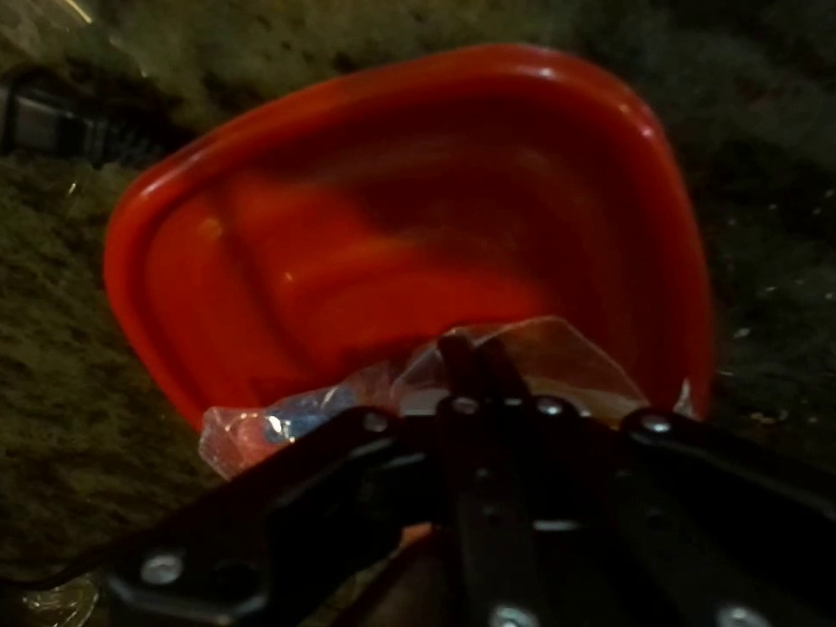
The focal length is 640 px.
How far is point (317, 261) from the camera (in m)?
0.18
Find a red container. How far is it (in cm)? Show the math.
Pixel: (442, 194)
Opposite edges: (106, 243), (694, 227)
Size in the image = √((694 − 106)² + (243 − 227)²) = 588 px
Actual size ≈ 15.1 cm
Distance from the camera = focal length × actual size / size in the image = 640 × 15.1 / 588 = 16.4 cm
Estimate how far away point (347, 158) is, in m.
0.16
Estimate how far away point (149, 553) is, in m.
0.09
